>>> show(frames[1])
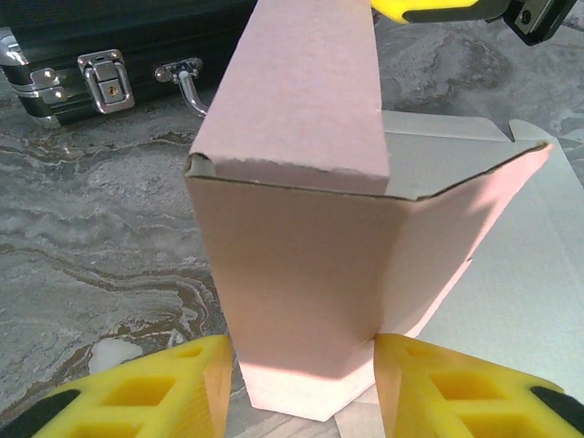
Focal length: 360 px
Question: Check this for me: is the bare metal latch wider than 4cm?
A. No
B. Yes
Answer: A

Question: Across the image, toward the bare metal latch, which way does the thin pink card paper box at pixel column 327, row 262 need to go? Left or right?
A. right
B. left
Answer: B

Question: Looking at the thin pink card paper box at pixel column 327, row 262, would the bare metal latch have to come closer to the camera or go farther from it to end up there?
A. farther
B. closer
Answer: B

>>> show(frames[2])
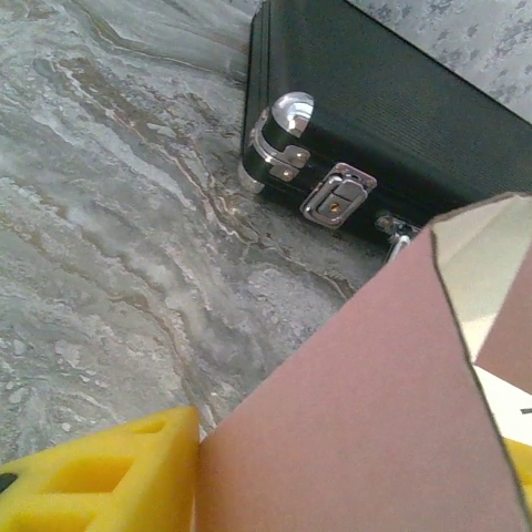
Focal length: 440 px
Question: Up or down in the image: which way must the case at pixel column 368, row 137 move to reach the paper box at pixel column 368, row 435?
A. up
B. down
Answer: B

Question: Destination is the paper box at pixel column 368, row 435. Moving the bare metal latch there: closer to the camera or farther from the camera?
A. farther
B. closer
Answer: B

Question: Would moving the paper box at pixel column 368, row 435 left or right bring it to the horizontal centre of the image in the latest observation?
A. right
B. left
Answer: B

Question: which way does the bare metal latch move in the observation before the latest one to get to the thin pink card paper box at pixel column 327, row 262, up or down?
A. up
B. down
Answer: B

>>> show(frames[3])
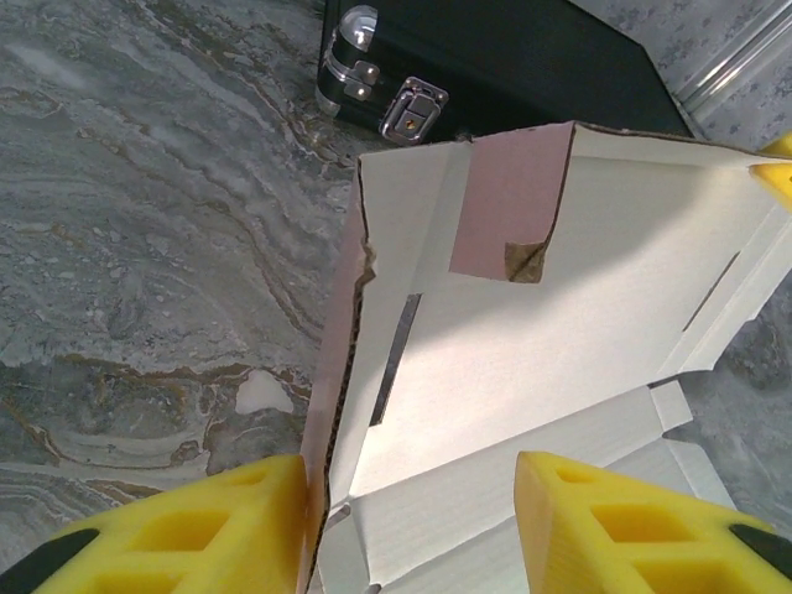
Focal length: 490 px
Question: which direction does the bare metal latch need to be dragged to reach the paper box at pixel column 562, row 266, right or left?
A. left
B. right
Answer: B

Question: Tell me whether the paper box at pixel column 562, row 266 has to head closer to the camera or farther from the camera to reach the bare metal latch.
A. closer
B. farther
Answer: B

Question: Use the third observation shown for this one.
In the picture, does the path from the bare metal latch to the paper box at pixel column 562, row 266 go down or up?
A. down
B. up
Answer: A

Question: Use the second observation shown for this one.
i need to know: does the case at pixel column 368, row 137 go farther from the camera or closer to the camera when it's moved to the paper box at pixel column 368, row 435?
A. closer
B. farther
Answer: A

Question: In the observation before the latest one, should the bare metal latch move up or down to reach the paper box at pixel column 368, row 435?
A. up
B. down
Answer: B

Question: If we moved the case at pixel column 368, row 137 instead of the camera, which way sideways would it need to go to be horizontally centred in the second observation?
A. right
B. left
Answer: B

